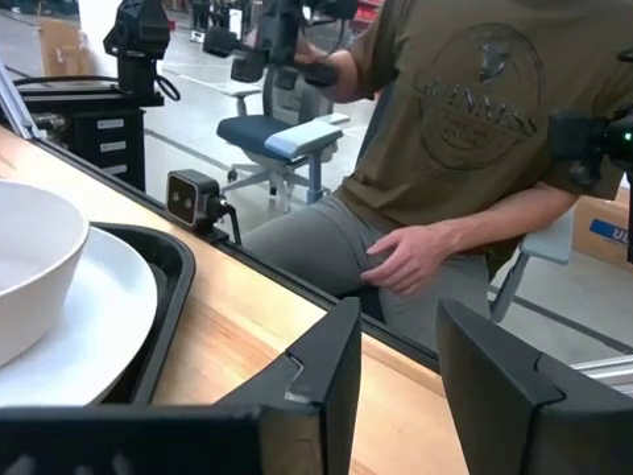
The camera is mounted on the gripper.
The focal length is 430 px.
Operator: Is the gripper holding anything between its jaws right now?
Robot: No, the jaws are open with nothing between them.
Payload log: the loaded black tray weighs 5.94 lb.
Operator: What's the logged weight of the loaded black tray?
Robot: 5.94 lb
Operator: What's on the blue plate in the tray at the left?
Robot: The plate is white, not blue, and there's a white bowl on it.
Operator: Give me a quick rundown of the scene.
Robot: A black gripper is over a light wooden tabletop, with dishes in a black tray on the left. Someone is seated on the far side of the table, with a small camera mounted at the table edge. Behind them are an office chair, cardboard boxes and a workshop-like floor.
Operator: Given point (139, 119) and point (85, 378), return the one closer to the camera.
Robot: Point (85, 378) sits closer.
